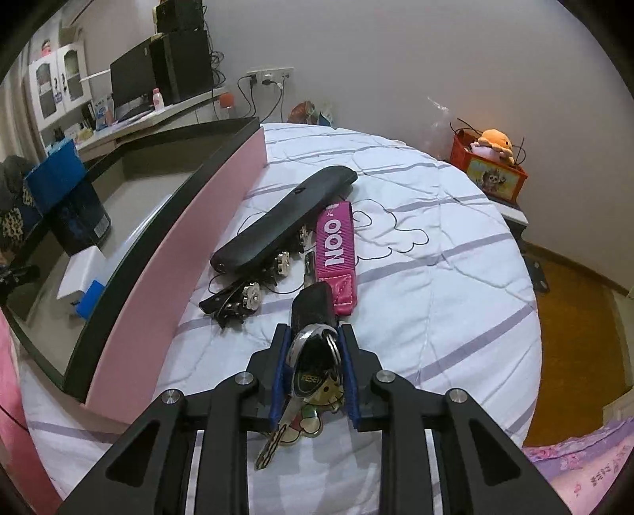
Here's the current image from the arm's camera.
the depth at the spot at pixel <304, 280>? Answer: 0.149 meters
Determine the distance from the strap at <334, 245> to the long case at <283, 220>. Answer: 0.039 meters
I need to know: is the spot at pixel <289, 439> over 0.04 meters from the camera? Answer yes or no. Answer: yes
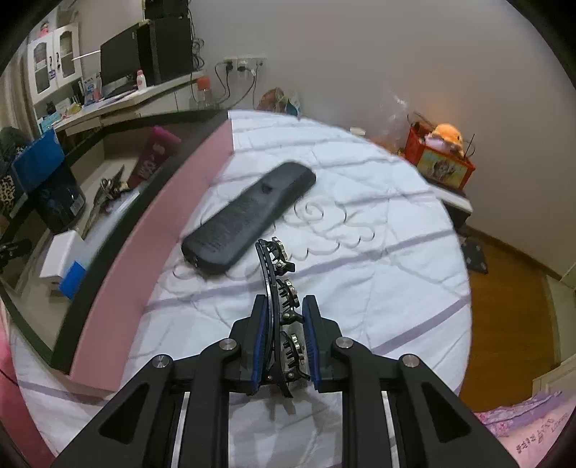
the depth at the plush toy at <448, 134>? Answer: 0.693 meters
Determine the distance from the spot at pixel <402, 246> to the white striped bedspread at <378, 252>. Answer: 0.026 meters
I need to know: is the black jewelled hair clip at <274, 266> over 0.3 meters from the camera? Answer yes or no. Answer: no
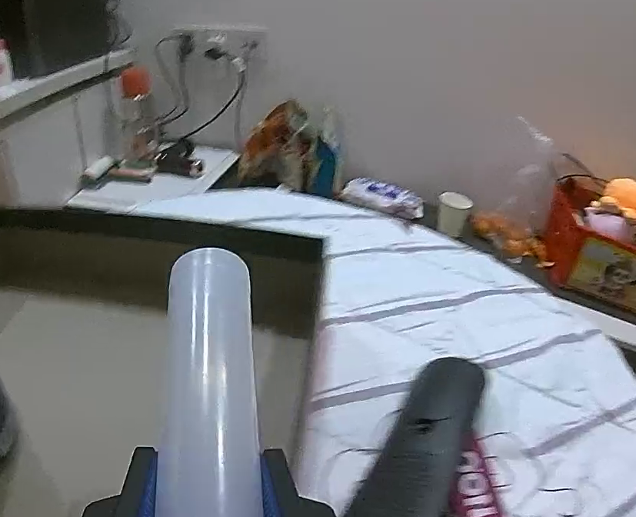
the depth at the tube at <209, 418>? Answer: 0.106 meters
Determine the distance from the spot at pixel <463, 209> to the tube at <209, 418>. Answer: 1.037 meters
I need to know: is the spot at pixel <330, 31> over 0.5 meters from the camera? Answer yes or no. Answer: yes
